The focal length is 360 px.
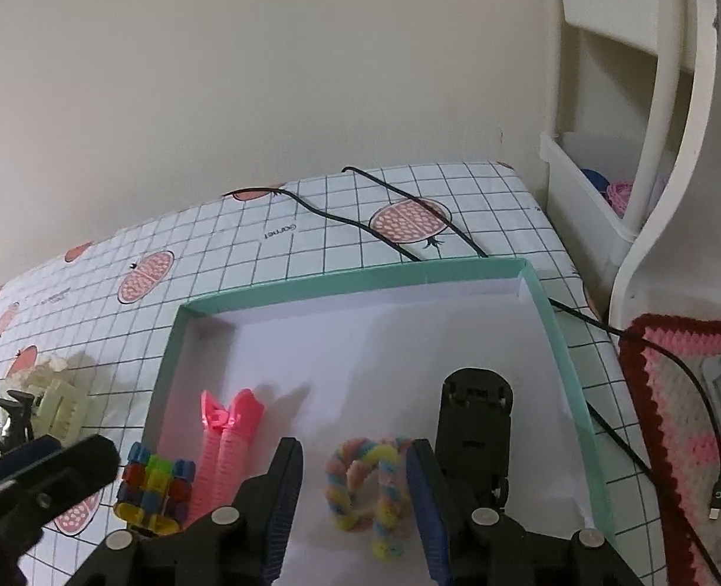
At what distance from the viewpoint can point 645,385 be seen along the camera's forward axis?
0.180 metres

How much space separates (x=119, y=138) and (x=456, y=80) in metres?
0.430

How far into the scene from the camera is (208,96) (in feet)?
1.204

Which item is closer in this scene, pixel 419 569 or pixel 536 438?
pixel 419 569

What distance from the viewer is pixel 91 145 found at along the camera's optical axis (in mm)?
375

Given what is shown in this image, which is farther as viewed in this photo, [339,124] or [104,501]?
[339,124]

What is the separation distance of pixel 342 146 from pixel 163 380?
347 mm

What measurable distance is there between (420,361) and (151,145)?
1.442 feet

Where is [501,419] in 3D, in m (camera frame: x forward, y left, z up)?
(0.150, -0.065, -0.056)

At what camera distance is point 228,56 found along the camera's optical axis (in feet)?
1.096

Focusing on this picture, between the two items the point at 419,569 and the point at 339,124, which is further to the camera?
the point at 339,124

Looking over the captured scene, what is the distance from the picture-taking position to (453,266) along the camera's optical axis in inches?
8.58

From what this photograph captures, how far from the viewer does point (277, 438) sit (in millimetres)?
185

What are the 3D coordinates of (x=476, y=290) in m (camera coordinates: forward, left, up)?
(0.225, -0.074, 0.003)

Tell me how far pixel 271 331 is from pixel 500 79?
15.05 inches

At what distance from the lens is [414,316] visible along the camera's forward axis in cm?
22.6

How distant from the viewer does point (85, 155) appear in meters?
0.382

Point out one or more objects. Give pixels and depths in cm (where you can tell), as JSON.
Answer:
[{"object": "pink hair clip", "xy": [226, 456], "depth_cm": 16.0}, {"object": "pastel twisted hair tie", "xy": [374, 491]}, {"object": "black toy car", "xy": [473, 438], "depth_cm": 14.5}, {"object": "crocheted mat", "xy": [698, 467]}, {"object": "multicoloured block toy", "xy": [155, 488], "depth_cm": 12.9}]
